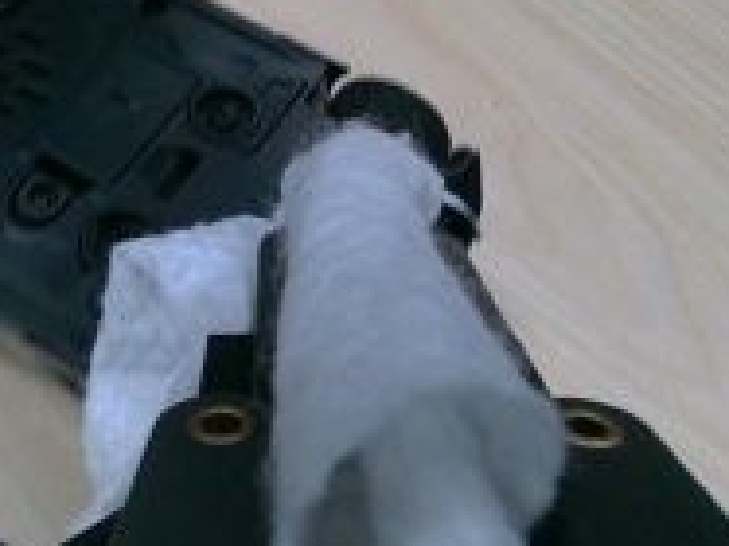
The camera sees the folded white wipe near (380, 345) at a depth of 2.9 inches.
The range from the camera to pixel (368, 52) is 7.7 inches.
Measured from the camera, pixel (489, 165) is 7.3 inches away.
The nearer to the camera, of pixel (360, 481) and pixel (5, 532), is pixel (360, 481).
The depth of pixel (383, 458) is 2.6 inches.
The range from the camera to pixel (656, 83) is 8.3 inches.
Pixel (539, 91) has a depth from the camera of 7.9 inches.
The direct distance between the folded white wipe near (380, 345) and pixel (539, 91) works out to 5.5 inches.
